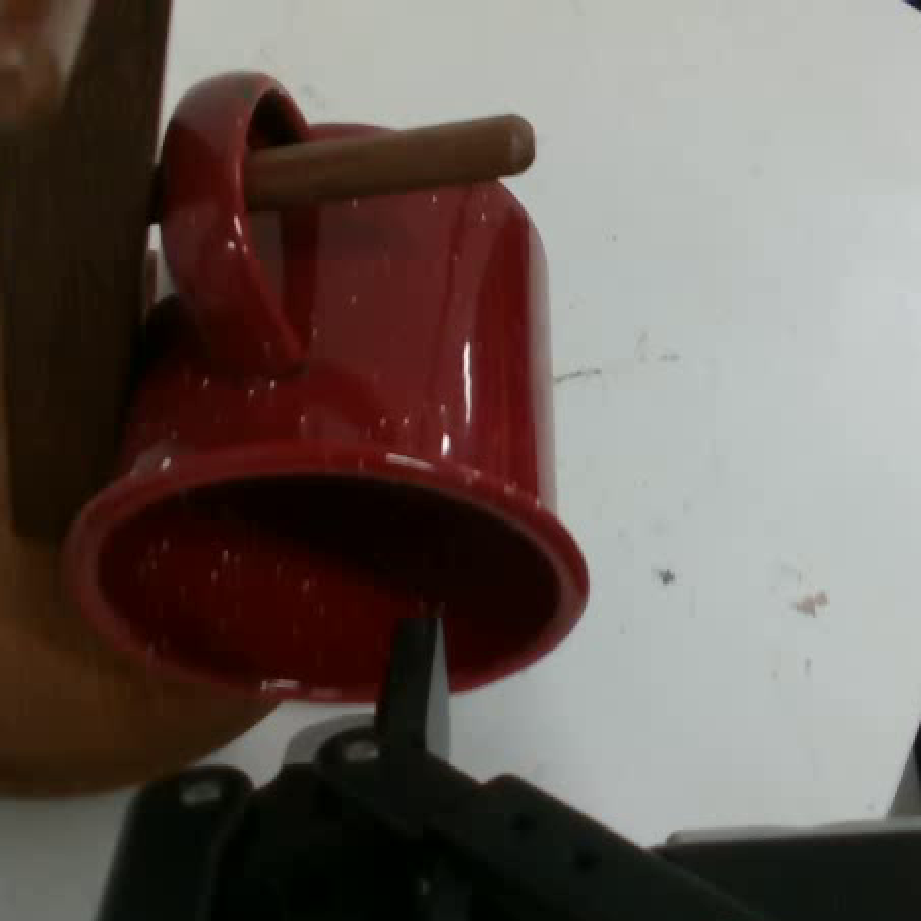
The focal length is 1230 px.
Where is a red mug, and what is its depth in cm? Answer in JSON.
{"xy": [322, 527], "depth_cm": 28.7}
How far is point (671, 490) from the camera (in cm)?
37.7
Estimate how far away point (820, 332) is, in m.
0.425
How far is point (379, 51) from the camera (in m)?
0.422
